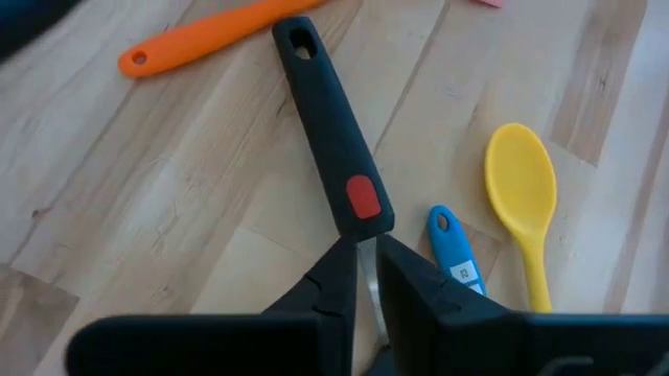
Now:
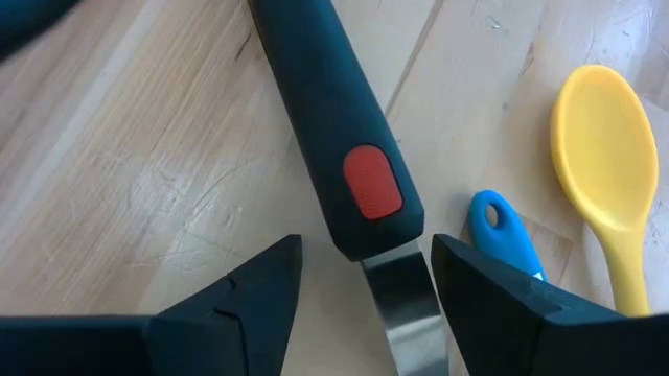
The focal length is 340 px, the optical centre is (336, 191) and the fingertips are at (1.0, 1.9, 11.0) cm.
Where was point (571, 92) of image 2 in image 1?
[497, 141]
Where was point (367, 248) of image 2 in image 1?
[359, 236]
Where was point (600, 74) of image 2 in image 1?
[517, 130]
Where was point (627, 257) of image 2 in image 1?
[534, 253]
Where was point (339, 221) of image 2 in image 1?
[342, 220]
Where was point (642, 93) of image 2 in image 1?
[554, 140]
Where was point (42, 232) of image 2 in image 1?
[158, 219]
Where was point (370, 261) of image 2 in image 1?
[360, 244]
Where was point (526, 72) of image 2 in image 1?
[471, 125]
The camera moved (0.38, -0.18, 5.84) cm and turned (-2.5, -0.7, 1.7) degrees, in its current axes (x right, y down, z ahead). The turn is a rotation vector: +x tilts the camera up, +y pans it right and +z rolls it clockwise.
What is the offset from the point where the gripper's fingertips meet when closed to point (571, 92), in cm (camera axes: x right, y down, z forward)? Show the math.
In image 1: (497, 141)
Lens distortion: small
With the camera's turn undone = (497, 141) rotated by (2.5, 0.7, -1.7) degrees = (502, 120)
Parallax in x = 502 - 571 = -69 px
Pixels from centre = 502 - 336 = 166 px
Depth = (focal length · move right - pixels from centre · move ahead) / parallax = (340 · 0.38 - 166 · 5.84) / (-69) = (129.2 - 969.44) / (-69) = -840.24 / (-69) = 12.2 cm
Right of the camera = (x - centre x) · depth / focal length = (571 - 336) · 12.2 / 340 = 8.4 cm
Down from the camera = (y - centre y) · depth / focal length = (92 - 191) · 12.2 / 340 = -3.6 cm
Offset = (right, down, depth) - fingertips = (8.4, -3.6, 12.2) - (1.0, 1.9, 11.0) = (7.4, -5.5, 1.2) cm
Between the fingers? no
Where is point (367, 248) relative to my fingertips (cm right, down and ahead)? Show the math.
In image 1: (359, 236)
Lens distortion: small
With the camera's turn undone = (359, 236) rotated by (2.5, 0.7, -1.7) degrees = (364, 220)
Parallax in y = 220 - 248 = -28 px
Pixels from centre = 220 - 191 = 29 px
Depth = (focal length · move down - pixels from centre · move ahead) / parallax = (340 · (-0.18) - 29 · 5.84) / (-28) = (-61.2 - 169.36) / (-28) = -230.56 / (-28) = 8.2 cm
Right of the camera = (x - centre x) · depth / focal length = (367 - 336) · 8.2 / 340 = 0.7 cm
Down from the camera = (y - centre y) · depth / focal length = (248 - 191) · 8.2 / 340 = 1.4 cm
Offset = (right, down, depth) - fingertips = (0.7, 1.4, 8.2) - (1.0, 1.9, 11.0) = (-0.3, -0.5, -2.8) cm
Between the fingers? maybe
